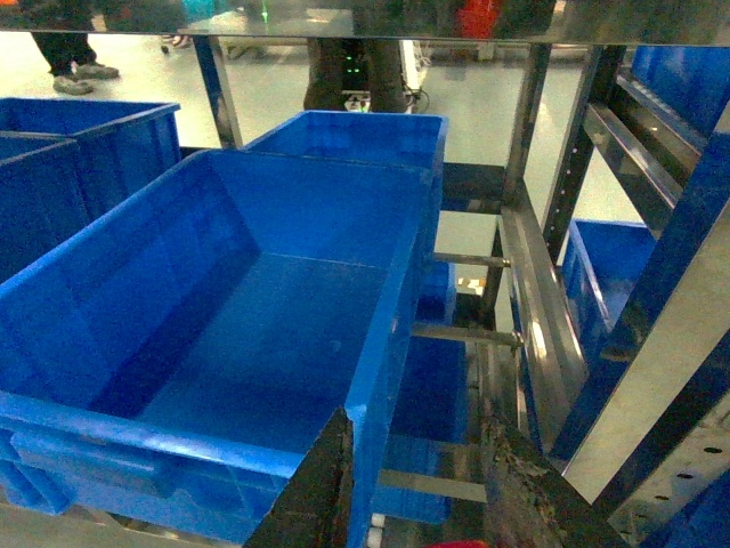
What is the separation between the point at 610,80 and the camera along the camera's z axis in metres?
0.82

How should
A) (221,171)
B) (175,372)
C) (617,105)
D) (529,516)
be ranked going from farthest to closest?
(617,105), (221,171), (175,372), (529,516)

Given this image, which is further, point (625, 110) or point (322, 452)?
point (625, 110)

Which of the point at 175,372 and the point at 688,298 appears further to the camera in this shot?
the point at 175,372

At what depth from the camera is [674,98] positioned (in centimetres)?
69.9

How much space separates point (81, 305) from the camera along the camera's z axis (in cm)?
44.9

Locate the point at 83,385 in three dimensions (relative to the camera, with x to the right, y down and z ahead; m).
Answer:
(-0.296, 0.104, 0.468)

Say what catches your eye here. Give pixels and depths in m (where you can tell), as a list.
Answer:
- large dark blue crate (229,320): 0.603 m
- red block (456,544)

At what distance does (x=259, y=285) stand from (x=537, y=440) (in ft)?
1.35

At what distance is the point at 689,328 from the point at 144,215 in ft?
1.73

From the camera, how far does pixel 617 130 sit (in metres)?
0.72

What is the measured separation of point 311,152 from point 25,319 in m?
0.72

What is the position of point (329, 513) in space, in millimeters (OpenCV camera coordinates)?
(-7, 36, 71)

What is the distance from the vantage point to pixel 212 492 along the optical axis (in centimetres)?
29.7

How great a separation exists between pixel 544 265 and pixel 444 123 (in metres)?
0.38

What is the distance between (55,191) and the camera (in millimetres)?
752

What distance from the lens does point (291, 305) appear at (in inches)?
24.79

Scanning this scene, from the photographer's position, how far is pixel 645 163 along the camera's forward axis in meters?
0.58
